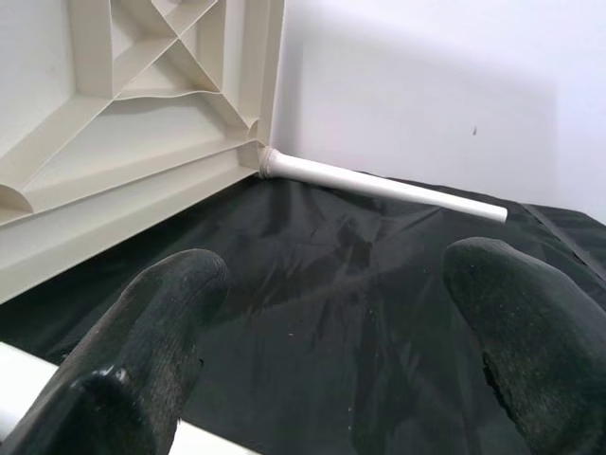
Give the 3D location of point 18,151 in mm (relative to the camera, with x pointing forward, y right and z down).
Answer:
(242, -181, -46)

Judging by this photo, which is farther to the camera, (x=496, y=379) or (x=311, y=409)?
(x=311, y=409)

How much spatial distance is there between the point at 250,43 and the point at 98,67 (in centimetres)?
28.2

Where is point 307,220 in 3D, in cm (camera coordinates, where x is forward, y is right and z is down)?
(55.1, 0.8, -0.4)

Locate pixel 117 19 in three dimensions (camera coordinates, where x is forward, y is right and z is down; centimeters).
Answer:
(29.3, -14.2, -15.7)

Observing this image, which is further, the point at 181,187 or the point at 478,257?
the point at 181,187

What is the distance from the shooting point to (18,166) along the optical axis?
0.243 metres

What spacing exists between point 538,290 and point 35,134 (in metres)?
0.296

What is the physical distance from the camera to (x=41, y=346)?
0.262 m

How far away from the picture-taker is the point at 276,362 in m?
0.278

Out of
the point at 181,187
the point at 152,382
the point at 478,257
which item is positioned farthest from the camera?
the point at 181,187

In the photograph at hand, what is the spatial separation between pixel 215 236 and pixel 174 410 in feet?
1.312

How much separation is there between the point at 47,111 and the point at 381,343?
306mm

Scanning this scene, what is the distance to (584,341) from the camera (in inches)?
2.32

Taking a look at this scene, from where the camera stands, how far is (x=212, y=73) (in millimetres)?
425

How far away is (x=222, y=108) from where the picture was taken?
1.516 feet

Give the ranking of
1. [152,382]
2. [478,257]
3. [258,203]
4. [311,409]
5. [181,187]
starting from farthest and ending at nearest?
[258,203], [181,187], [311,409], [478,257], [152,382]

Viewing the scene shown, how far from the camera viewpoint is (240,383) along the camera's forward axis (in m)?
0.255

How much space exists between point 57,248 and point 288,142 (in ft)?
1.616

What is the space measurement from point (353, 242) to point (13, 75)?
387mm

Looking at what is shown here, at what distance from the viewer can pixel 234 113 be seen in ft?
1.608

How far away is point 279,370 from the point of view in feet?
0.891

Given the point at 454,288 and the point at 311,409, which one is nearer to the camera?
the point at 454,288
